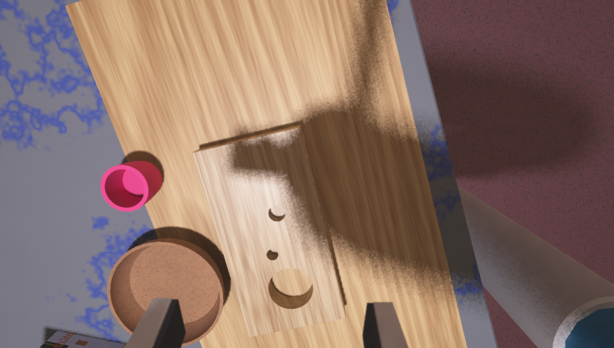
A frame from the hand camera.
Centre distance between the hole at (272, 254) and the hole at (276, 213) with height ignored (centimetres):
3.5
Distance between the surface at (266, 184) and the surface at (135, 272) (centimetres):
14.3
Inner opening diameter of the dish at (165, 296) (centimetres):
8.9
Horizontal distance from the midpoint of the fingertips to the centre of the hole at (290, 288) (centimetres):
8.4
